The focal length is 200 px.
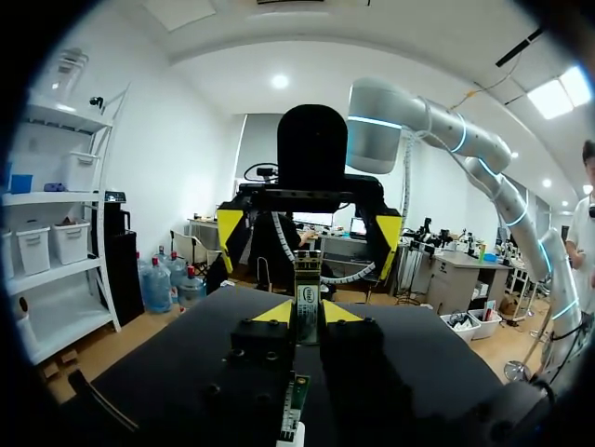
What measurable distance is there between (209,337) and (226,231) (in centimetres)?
32.2

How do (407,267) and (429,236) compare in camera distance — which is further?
(407,267)

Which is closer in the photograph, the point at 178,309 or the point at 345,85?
the point at 178,309

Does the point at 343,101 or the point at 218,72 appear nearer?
the point at 218,72

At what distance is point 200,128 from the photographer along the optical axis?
219.8 cm

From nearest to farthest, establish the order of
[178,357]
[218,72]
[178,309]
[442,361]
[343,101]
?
[178,357] < [442,361] < [178,309] < [218,72] < [343,101]

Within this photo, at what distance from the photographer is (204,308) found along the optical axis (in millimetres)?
406

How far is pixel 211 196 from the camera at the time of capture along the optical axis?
2.853m

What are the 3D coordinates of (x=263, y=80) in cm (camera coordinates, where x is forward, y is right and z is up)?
(186.8, -53.1, 181.1)

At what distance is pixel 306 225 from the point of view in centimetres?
274.4

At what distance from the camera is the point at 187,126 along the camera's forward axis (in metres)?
1.918

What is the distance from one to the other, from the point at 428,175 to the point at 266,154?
2.627m

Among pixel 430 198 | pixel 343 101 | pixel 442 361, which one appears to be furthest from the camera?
pixel 430 198

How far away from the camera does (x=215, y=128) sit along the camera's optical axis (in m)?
2.550

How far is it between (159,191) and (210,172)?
3.634 ft

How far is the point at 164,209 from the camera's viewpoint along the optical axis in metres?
1.840

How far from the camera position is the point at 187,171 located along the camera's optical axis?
215.5 cm

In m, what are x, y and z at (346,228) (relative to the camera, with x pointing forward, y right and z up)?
(2.821, 0.578, -0.011)

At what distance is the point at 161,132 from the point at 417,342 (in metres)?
2.559

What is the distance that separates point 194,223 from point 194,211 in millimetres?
231

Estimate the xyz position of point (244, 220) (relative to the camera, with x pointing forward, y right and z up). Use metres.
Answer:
(0.128, -0.042, 0.005)

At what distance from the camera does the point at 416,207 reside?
2689 mm

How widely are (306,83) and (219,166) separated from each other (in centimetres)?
191.1
